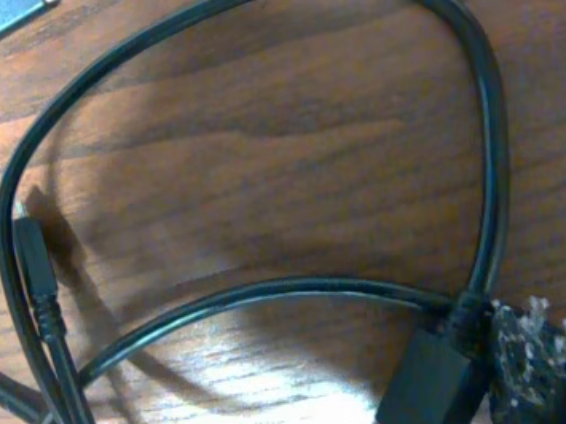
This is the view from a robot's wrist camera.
How big is the depth gap between the spot at pixel x=47, y=80 and the spot at pixel x=488, y=93? [centimetres] Answer in a sentence.
Answer:
With the spot at pixel x=488, y=93 set to zero depth, the spot at pixel x=47, y=80 sits at 2.6 cm.
i need the depth for the spot at pixel x=204, y=196
[centimetres] Answer in a sentence.
Answer:
The spot at pixel x=204, y=196 has a depth from the camera of 11.9 cm.
Under 22 cm from the camera, the spot at pixel x=357, y=102? Yes or no?
Answer:
Yes
